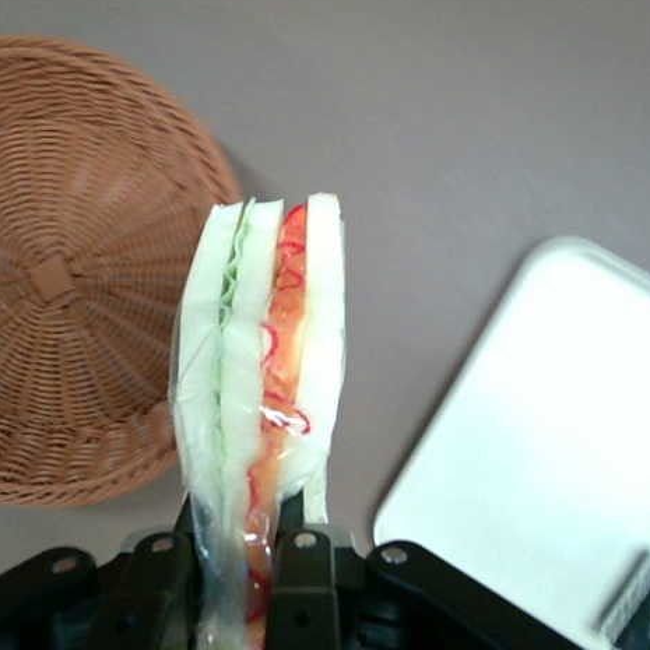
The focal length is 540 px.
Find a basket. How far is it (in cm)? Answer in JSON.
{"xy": [17, 273], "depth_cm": 38.0}
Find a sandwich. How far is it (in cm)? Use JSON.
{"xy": [259, 397], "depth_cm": 13.1}
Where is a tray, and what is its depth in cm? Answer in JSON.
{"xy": [590, 427], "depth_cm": 37.9}
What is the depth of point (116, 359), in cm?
38.3
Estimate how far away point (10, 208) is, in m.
0.372
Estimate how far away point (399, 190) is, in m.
0.371
